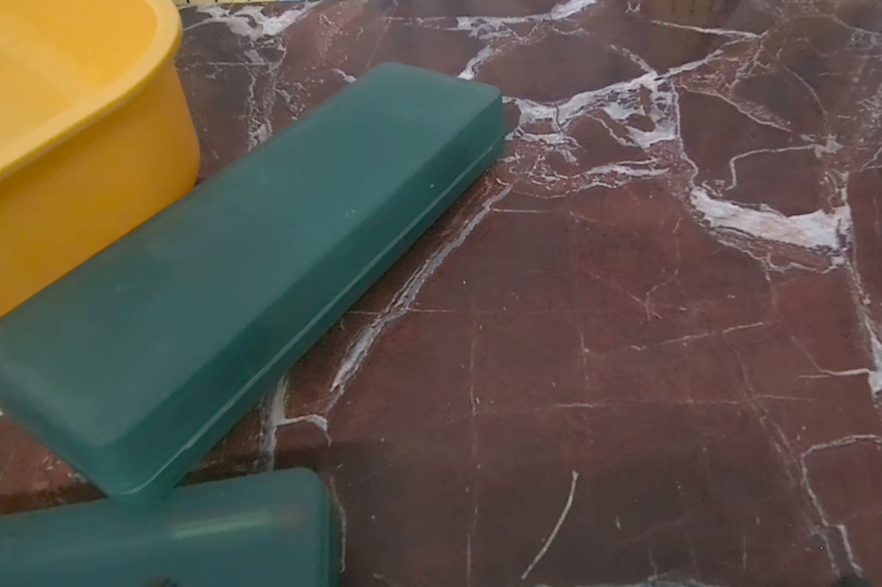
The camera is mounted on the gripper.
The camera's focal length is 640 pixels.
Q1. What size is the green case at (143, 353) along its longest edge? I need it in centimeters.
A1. 18.7

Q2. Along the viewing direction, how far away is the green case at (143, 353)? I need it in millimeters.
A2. 172

